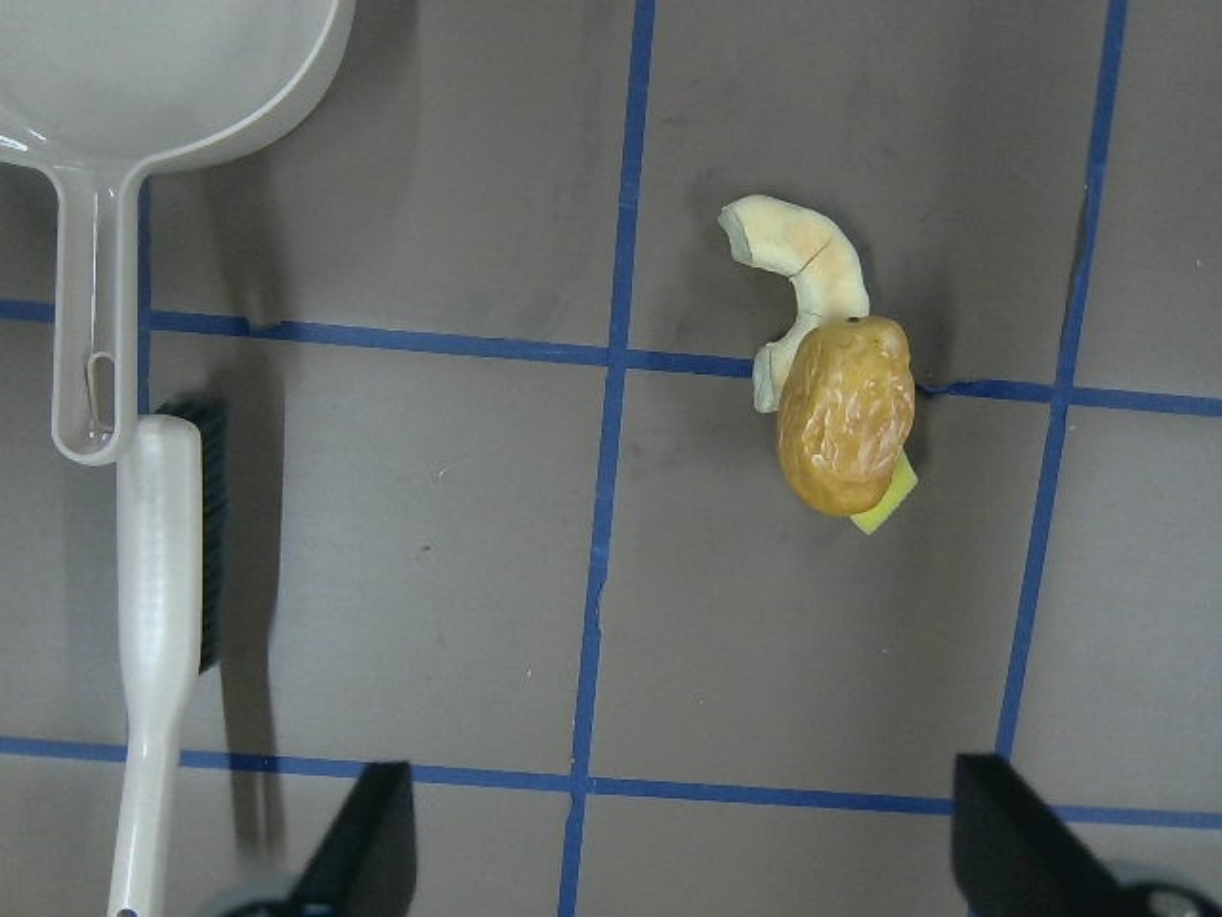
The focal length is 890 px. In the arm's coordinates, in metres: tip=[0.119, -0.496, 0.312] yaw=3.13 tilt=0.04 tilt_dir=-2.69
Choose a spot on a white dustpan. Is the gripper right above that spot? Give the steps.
White dustpan: at (121, 90)
Going straight down, the gripper lands at: (621, 520)
Offset right in the image ≈ -0.240 m
Offset up in the image ≈ 0.218 m
Image right, in the arm's axes = (cos(yaw), sin(yaw)) = (cos(3.13), sin(3.13)) = (-1.000, 0.012)
Image up, in the arm's axes = (-sin(yaw), cos(yaw)) = (-0.012, -1.000)
Move = offset right × image right + offset up × image up = -0.240 × (-1.000, 0.012) + 0.218 × (-0.012, -1.000) = (0.237, -0.221) m
Target = tip + move = (0.119, -0.496) + (0.237, -0.221) = (0.356, -0.717) m
Distance to move = √(0.237² + (-0.221)²) = 0.324 m
Lined up (within 0.02 m)? 0.324 ≥ 0.02, so no
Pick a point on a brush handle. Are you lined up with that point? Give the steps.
Brush handle: at (159, 467)
Going straight down, the gripper lands at: (621, 520)
Offset right in the image ≈ -0.211 m
Offset up in the image ≈ 0.039 m
Image right, in the arm's axes = (cos(yaw), sin(yaw)) = (cos(3.13), sin(3.13)) = (-1.000, 0.012)
Image up, in the arm's axes = (-sin(yaw), cos(yaw)) = (-0.012, -1.000)
Move = offset right × image right + offset up × image up = -0.211 × (-1.000, 0.012) + 0.039 × (-0.012, -1.000) = (0.211, -0.042) m
Target = tip + move = (0.119, -0.496) + (0.211, -0.042) = (0.330, -0.538) m
Distance to move = √(0.211² + (-0.042)²) = 0.215 m
Lined up (within 0.02 m)? 0.215 ≥ 0.02, so no
